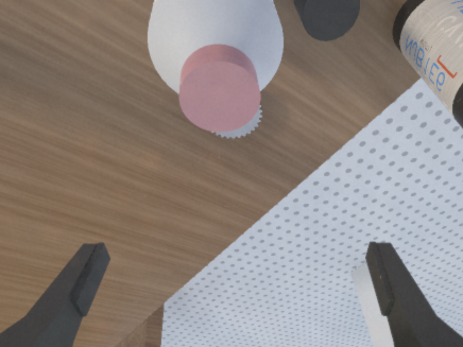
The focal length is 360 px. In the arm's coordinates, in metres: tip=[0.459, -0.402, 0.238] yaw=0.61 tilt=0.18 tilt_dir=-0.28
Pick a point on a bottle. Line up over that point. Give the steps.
Bottle: at (216, 56)
Spot straight below the gripper: (220, 35)
Gap right in the picture ≈ -0.002 m
Gap up in the picture ≈ 0.050 m (measured parallel to the ground, though from here the point appears below the landing spot)
Picture right, in the arm's axes = (cos(yaw), sin(yaw)) = (cos(0.61), sin(0.61)) = (0.820, 0.573)
Picture up, in the arm's axes = (-sin(yaw), cos(yaw)) = (-0.573, 0.820)
Move = gap right × picture right + gap up × picture up = -0.002 × (0.820, 0.573) + 0.050 × (-0.573, 0.820) = (-0.030, 0.040) m
Target = tip + move = (0.459, -0.402) + (-0.030, 0.040) = (0.429, -0.362) m
Distance to move = √((-0.030)² + 0.040²) = 0.050 m
Already lined up (within 0.02 m)? 0.050 ≥ 0.02, so no
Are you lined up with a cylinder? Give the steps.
Cylinder: at (327, 17)
Spot straight below the gripper: (220, 35)
Gap right in the picture ≈ 0.066 m
Gap up in the picture ≈ 0.021 m
Picture right, in the arm's axes = (cos(yaw), sin(yaw)) = (cos(0.61), sin(0.61)) = (0.820, 0.573)
Picture up, in the arm's axes = (-sin(yaw), cos(yaw)) = (-0.573, 0.820)
Move = gap right × picture right + gap up × picture up = 0.066 × (0.820, 0.573) + 0.021 × (-0.573, 0.820) = (0.042, 0.055) m
Target = tip + move = (0.459, -0.402) + (0.042, 0.055) = (0.501, -0.347) m
Distance to move = √(0.042² + 0.055²) = 0.069 m
Lined up (within 0.02 m)? 0.069 ≥ 0.02, so no
